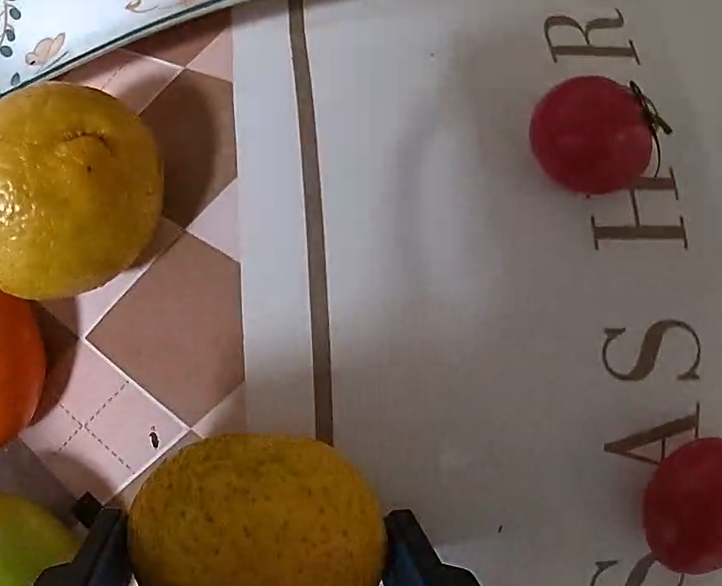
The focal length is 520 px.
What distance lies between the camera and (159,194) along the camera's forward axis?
0.432ft

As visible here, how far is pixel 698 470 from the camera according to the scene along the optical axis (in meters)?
0.10

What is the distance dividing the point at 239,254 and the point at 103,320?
5.2 cm

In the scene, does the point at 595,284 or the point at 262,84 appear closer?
the point at 595,284

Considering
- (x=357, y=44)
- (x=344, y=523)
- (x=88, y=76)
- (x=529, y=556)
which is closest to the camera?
(x=344, y=523)

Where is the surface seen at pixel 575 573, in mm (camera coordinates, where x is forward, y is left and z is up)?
(113, -60, -68)

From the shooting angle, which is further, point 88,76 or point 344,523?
point 88,76

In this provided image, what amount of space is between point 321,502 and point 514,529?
0.203 feet

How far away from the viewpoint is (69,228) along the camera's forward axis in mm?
107

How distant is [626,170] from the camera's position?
0.11 m

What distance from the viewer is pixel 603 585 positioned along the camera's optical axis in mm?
111

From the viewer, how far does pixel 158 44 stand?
0.16 metres

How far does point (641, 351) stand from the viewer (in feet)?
0.39

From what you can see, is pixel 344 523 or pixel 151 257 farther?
pixel 151 257

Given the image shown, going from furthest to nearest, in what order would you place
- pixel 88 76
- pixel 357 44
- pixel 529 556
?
pixel 88 76 → pixel 357 44 → pixel 529 556

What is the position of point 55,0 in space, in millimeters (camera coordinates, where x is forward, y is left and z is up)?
(172, 120, 135)

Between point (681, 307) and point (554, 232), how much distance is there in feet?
0.13

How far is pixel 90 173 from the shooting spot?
10.7cm

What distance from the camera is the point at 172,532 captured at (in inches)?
3.09

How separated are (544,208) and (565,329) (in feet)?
0.10

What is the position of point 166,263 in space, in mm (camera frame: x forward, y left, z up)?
(150, 58, 10)

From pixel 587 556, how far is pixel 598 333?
0.06m

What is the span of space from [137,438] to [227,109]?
4.20 inches
